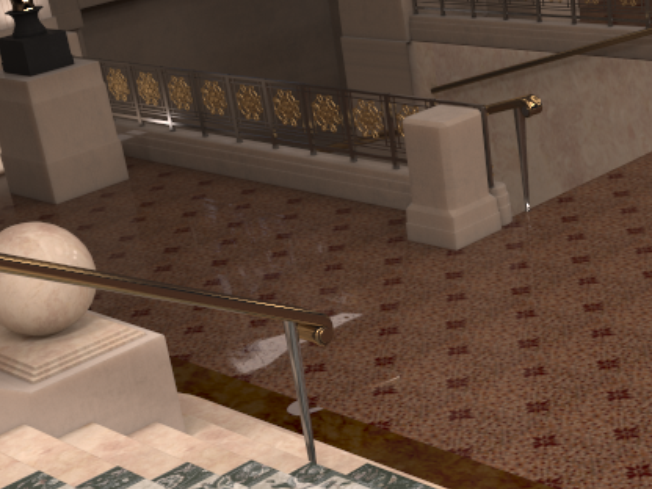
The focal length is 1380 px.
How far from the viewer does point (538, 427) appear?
21.2 ft

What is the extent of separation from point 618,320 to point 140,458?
314 cm

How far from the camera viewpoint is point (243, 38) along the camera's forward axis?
23.2m

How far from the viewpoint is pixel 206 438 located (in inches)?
245

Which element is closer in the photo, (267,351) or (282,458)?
(282,458)

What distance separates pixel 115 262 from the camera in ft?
31.8

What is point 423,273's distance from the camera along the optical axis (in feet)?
28.4

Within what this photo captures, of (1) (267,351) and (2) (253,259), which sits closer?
(1) (267,351)

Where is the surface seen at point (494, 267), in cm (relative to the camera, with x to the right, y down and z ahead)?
(104, 14, 858)

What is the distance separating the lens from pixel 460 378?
7.12 m

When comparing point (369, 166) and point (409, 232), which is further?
point (369, 166)

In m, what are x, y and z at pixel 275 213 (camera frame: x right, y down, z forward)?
(-0.36, -0.21, 10.24)

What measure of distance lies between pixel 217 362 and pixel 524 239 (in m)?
2.35

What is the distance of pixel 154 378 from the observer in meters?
6.07

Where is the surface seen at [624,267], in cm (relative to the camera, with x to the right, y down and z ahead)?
(179, 13, 827)

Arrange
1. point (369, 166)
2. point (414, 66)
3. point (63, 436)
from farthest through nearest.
1. point (414, 66)
2. point (369, 166)
3. point (63, 436)

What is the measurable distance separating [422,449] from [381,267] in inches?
101

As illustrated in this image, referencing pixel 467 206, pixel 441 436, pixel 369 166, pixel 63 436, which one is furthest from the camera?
pixel 369 166

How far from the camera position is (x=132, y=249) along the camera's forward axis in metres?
9.92

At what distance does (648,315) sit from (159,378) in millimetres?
2898

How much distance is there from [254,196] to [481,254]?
2466mm

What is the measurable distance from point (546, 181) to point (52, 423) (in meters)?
9.53

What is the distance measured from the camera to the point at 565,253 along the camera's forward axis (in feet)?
28.3
